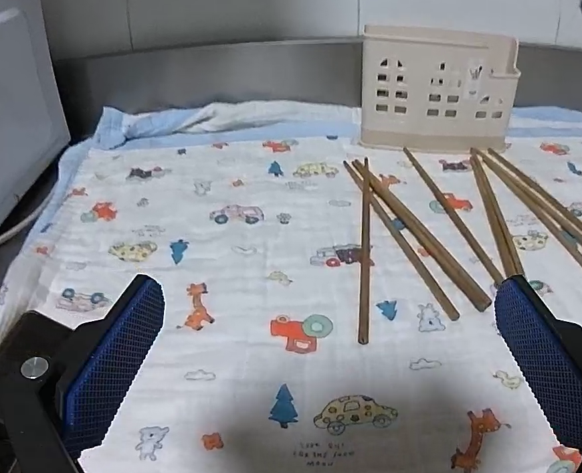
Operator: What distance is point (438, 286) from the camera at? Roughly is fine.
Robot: About 32 centimeters.
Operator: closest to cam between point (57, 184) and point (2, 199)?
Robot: Pretty sure it's point (2, 199).
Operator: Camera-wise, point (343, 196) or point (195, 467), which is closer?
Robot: Point (195, 467) is closest.
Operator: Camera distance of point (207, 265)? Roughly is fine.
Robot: 36 centimeters.
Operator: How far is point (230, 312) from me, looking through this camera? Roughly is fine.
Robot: Roughly 32 centimeters.
